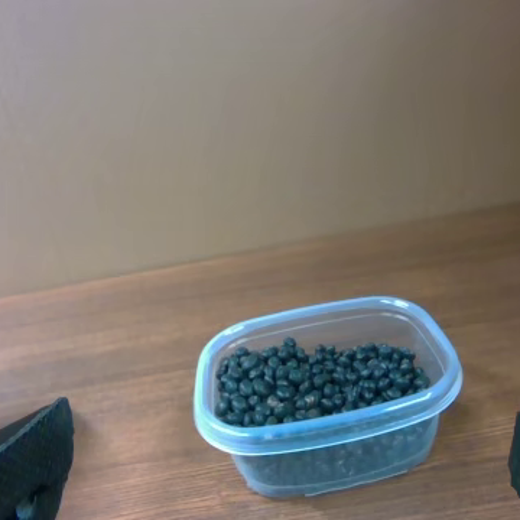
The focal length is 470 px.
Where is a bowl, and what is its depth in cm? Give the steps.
Pixel: (309, 457)
Opposite edges: (195, 423), (461, 370)
Size in the image = √((461 − 195)² + (423 − 370)²) = 271 px
Physical size ≈ 15.4 cm
Distance from the camera = focal length × physical size / size in the image = 470 × 15.4 / 271 = 26.7 cm
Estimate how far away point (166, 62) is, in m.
0.525
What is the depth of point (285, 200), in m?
0.614
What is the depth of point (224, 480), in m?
0.309
